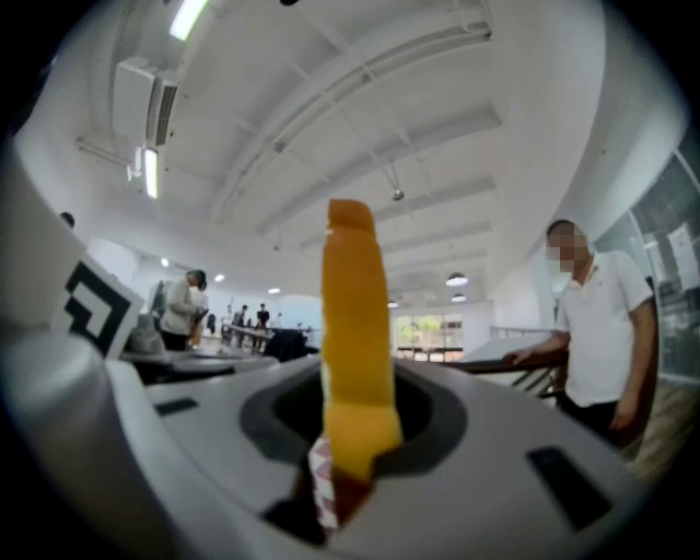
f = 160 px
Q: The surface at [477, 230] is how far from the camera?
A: 301 centimeters
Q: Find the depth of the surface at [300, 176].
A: 217 centimeters
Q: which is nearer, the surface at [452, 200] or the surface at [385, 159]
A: The surface at [385, 159]
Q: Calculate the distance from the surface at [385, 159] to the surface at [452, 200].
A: 134 centimeters
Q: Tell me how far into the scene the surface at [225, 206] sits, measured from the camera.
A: 244 centimeters
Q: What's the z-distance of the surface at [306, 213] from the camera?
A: 298 centimeters
